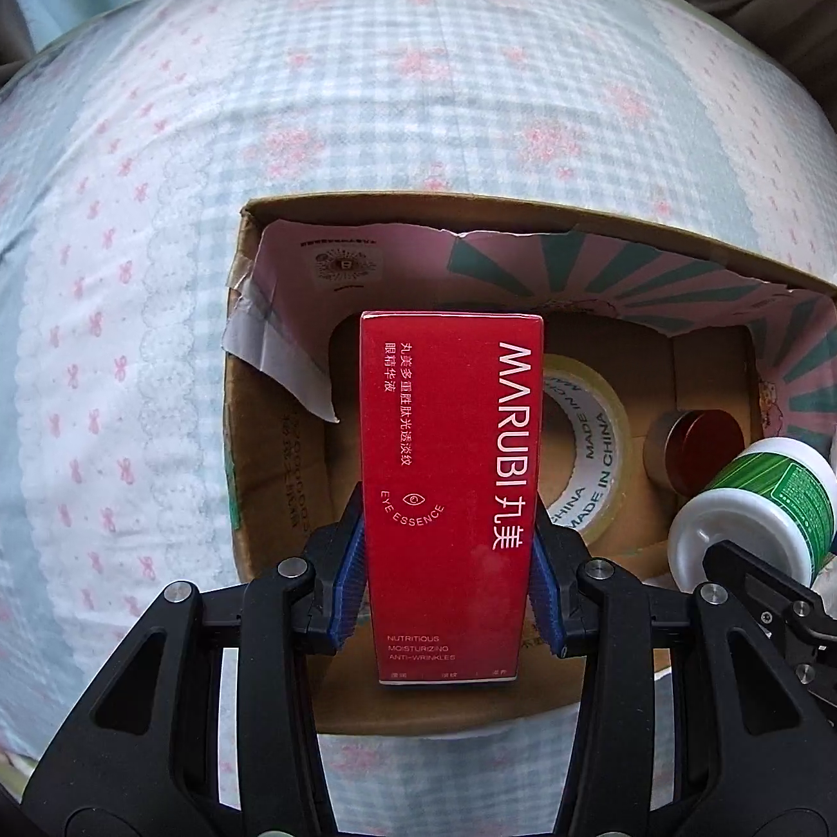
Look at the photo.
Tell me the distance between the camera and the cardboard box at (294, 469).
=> approx. 13.2 centimeters
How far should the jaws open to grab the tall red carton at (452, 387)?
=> approx. 3.8 centimeters
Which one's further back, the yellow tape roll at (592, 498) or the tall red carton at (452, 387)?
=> the yellow tape roll
